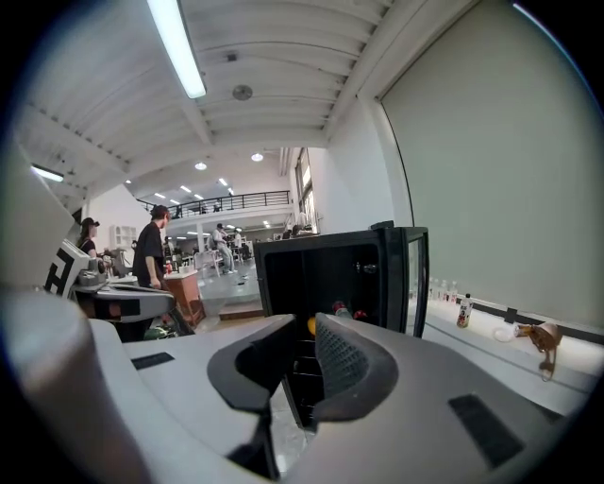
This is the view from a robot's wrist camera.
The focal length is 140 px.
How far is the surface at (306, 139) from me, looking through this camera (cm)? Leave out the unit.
227.1

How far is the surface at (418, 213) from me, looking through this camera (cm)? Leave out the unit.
119.6

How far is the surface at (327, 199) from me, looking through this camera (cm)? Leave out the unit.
295.2

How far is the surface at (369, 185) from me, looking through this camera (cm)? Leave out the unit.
153.8

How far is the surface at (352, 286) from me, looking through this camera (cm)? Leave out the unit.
67.8

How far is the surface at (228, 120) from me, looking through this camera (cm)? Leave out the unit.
167.0

